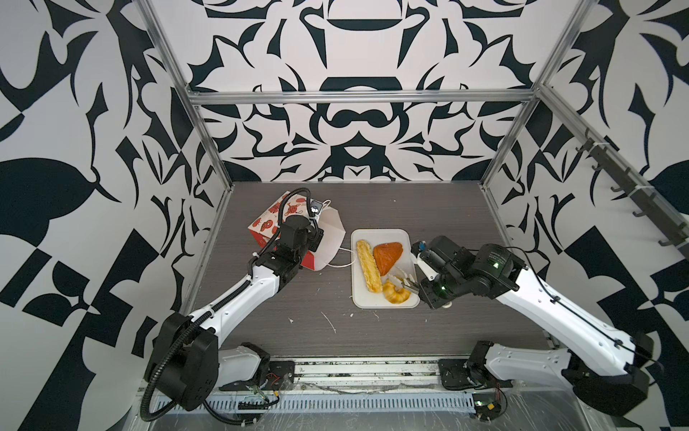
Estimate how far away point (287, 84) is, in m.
0.933
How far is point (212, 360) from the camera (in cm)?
43.5
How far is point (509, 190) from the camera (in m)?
1.113
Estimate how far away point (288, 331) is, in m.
0.843
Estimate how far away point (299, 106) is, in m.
0.991
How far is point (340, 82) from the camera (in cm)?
93.4
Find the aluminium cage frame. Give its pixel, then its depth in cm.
(197, 98), 94.7 cm
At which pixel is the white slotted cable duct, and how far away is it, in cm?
(215, 404), 71.1 cm
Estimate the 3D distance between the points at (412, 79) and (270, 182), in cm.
74.1
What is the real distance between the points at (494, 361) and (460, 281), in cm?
28.3
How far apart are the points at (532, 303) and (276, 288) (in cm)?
47.0
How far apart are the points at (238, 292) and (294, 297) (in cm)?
41.6
